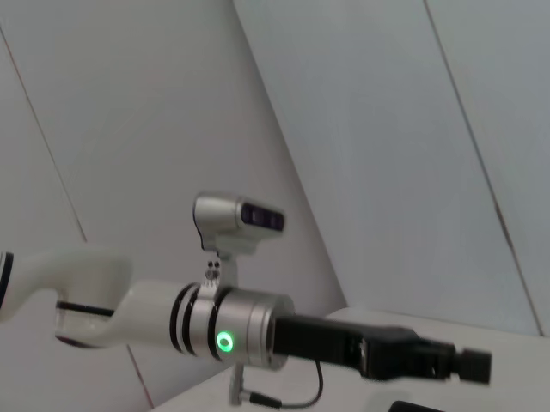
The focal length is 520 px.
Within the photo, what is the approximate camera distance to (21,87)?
0.765 meters

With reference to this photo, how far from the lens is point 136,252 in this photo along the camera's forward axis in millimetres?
815

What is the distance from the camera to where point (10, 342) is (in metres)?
0.748

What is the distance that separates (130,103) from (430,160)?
46.6 cm

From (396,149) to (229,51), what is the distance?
14.13 inches

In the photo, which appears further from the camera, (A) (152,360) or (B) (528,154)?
(A) (152,360)

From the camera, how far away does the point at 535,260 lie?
0.578m

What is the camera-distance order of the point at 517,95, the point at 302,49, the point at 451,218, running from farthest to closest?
the point at 302,49 > the point at 451,218 > the point at 517,95

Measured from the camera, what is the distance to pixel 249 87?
894 millimetres

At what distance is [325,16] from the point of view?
722mm

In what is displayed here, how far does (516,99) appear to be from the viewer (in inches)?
20.86

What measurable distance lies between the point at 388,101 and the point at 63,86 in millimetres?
479

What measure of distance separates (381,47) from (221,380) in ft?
1.797

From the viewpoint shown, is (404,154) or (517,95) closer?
(517,95)

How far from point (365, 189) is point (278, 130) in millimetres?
217

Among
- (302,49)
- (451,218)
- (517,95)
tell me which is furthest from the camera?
(302,49)

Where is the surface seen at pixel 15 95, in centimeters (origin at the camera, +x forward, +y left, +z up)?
(76.1, 38.5, 16.2)

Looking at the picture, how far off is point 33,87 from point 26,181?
0.138m

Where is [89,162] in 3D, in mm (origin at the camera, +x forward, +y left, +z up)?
(794, 289, 68)

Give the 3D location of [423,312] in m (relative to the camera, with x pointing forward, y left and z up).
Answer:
(0.767, -0.209, -0.153)

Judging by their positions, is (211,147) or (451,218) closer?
(451,218)

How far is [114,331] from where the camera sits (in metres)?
0.444

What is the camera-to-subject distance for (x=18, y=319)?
0.753 metres
